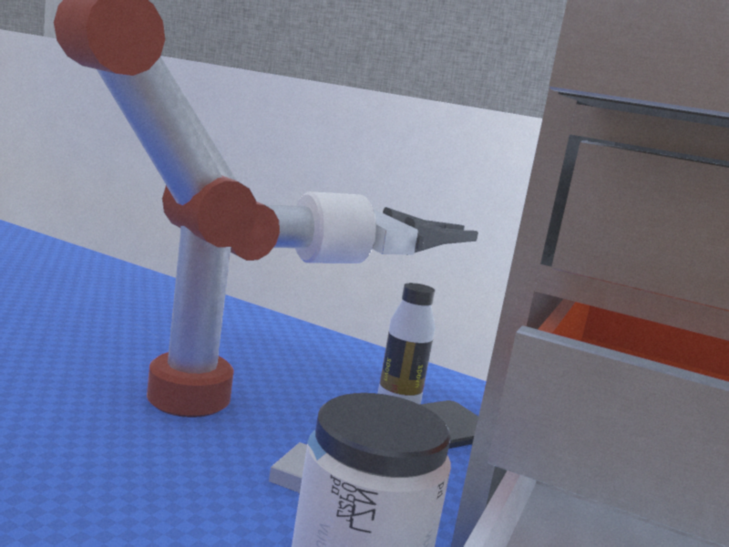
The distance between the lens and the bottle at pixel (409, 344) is 673 mm.
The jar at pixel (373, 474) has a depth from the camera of 378 mm.
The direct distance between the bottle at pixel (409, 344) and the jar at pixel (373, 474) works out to 300 mm.
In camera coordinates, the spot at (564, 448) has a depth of 356 mm.
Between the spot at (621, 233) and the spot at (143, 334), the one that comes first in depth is the spot at (621, 233).
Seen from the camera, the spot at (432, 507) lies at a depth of 393 mm.
